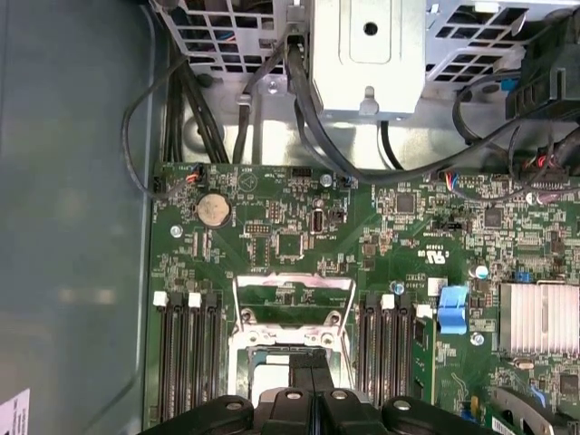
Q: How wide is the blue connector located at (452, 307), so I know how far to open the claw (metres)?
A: 0.018 meters
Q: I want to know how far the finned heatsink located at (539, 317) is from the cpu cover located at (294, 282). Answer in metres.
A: 0.154 meters
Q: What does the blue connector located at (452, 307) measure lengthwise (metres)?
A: 0.030 meters
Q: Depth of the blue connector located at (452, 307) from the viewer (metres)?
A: 0.226 meters
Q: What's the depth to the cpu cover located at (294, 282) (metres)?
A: 0.229 meters
